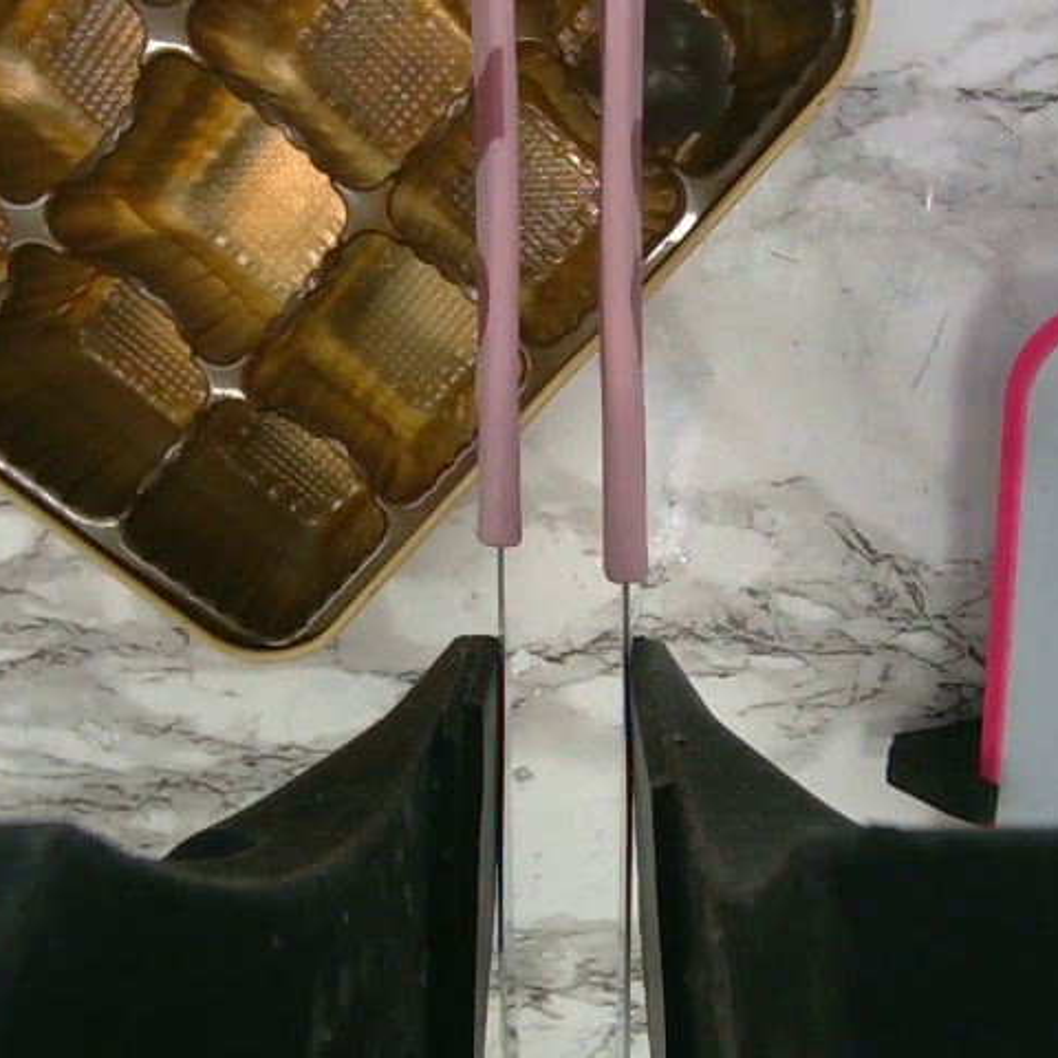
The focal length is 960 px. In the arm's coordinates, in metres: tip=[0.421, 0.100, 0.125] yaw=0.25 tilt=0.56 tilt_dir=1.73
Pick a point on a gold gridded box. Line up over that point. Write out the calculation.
Gold gridded box: at (91, 214)
Where the gripper would land: (560, 481)
Error right in the image: about -0.089 m
Error up in the image: about 0.067 m
Image right, in the arm's axes = (cos(yaw), sin(yaw)) = (cos(0.25), sin(0.25)) = (0.969, 0.247)
Image up, in the arm's axes = (-sin(yaw), cos(yaw)) = (-0.247, 0.969)
Move = error right * image right + error up * image up = -0.089 * (0.969, 0.247) + 0.067 * (-0.247, 0.969) = (-0.103, 0.043) m
Target = tip + move = (0.421, 0.100) + (-0.103, 0.043) = (0.318, 0.143) m
Length of the move = sqrt((-0.103)^2 + 0.043^2) = 0.112 m
Lined up before moving (within 0.02 m)? 0.112 >= 0.02, so no
